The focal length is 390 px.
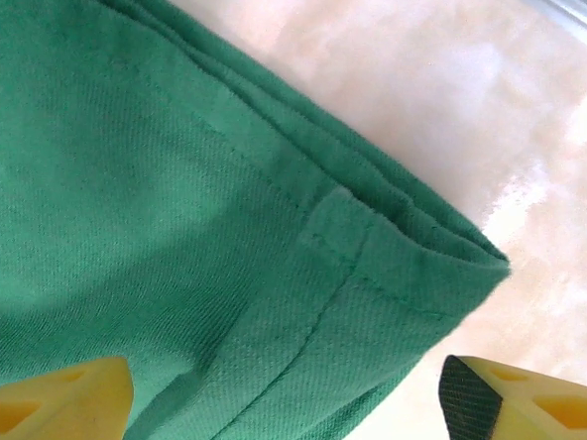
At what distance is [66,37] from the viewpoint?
11.5 centimetres

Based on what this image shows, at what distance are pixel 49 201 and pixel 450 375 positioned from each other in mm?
131

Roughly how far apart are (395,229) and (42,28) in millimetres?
118

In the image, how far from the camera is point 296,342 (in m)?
0.102

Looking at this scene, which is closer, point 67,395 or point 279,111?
point 67,395

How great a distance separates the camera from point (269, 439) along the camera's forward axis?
108mm

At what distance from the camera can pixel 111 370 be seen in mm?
83

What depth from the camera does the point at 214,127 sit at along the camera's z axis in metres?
0.117

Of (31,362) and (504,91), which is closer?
(504,91)

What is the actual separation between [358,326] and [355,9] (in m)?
0.084

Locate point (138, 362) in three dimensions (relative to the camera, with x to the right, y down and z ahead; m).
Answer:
(-0.050, 0.046, 0.123)

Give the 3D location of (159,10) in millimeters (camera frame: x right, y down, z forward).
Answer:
(-38, -60, 111)

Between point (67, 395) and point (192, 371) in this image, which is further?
point (192, 371)

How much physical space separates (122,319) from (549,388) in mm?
119

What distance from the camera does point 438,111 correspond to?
0.363ft

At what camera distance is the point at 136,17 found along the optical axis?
0.111 m

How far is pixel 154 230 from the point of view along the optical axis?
12.6 cm

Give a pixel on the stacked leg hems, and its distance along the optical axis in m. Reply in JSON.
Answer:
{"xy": [386, 254], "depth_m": 0.098}
